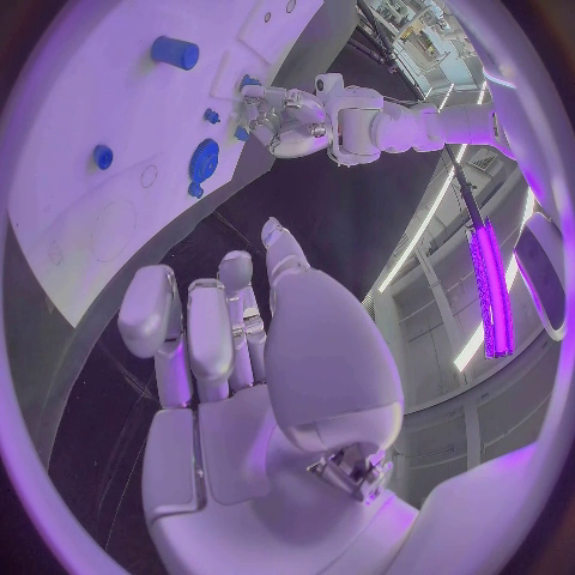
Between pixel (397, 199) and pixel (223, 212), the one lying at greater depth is pixel (397, 199).
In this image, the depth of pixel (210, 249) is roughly 0.780 m.
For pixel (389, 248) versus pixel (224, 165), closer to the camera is pixel (224, 165).
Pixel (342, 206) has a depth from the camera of 1.008 m.
